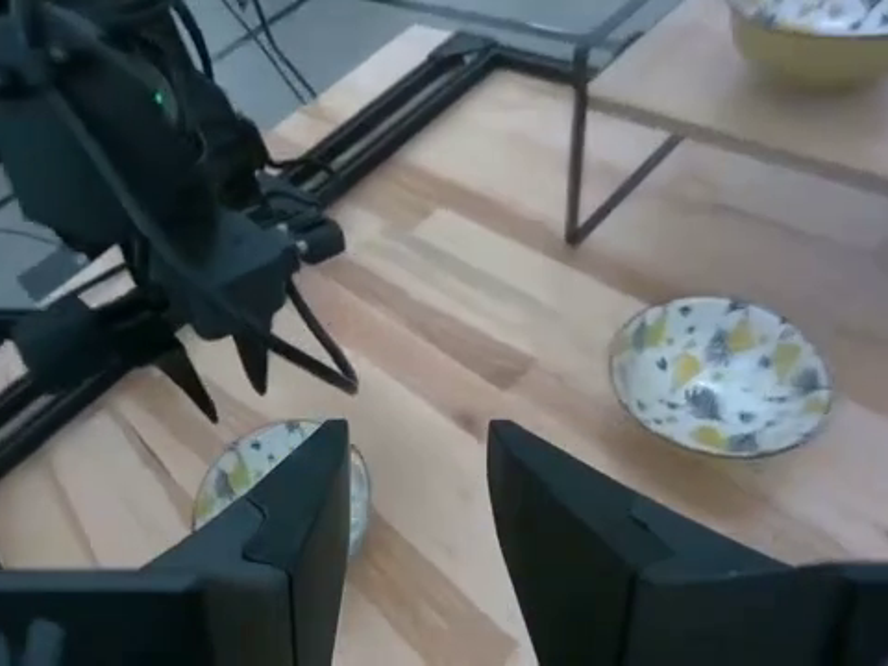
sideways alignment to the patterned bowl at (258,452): Left by 8.5 cm
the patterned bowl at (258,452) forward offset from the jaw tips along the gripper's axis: 27.8 cm
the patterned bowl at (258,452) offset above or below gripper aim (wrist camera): Down by 17.4 cm
